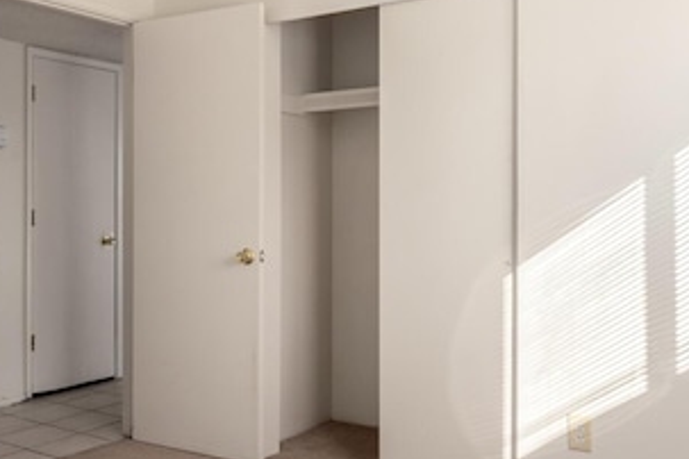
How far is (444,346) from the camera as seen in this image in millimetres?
3323

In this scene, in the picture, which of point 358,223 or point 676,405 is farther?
point 358,223

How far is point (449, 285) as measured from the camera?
10.8 ft

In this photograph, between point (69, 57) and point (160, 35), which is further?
point (69, 57)

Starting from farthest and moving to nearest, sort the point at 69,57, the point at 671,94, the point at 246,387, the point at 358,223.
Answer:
1. the point at 69,57
2. the point at 358,223
3. the point at 246,387
4. the point at 671,94

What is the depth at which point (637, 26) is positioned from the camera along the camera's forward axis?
289cm

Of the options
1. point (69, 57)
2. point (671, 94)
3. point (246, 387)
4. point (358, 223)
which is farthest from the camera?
point (69, 57)

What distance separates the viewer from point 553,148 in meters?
3.05

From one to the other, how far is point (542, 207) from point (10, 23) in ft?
10.1

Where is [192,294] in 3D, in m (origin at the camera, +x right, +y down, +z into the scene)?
(-0.72, 0.30, 3.79)

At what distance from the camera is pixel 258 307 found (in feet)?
11.9

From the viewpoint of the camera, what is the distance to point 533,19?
307 centimetres

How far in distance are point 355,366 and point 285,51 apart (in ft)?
5.57

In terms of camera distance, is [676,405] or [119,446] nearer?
[676,405]

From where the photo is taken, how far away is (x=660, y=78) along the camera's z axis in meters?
2.86

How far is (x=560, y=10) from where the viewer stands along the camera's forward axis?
3.03 m

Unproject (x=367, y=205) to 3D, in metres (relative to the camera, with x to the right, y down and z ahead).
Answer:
(0.11, -0.13, 4.30)

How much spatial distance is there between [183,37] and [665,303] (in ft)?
7.72

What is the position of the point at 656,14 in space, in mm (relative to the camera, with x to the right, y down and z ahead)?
(1048, -735, 2862)

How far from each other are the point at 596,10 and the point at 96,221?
12.0 ft

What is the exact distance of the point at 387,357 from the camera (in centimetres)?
346

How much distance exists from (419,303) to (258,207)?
822mm

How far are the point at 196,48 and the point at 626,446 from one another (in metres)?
2.43
